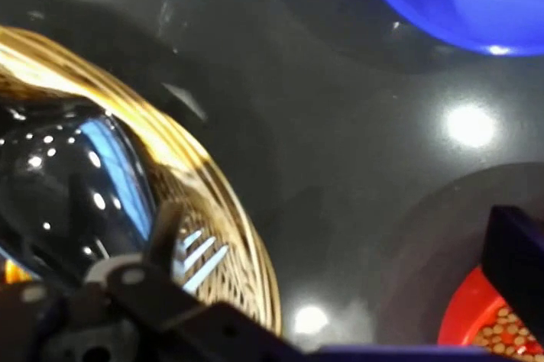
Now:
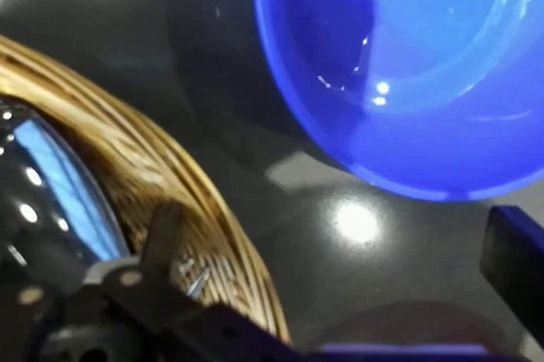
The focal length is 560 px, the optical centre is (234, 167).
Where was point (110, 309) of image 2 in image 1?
on the gripper
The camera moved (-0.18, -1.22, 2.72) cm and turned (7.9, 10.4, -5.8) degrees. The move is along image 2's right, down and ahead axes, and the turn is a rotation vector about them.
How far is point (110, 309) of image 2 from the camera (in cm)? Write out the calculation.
Same point in image 1: it moves with the camera, so can't triangulate
Estimated depth ≈ 11.1 cm
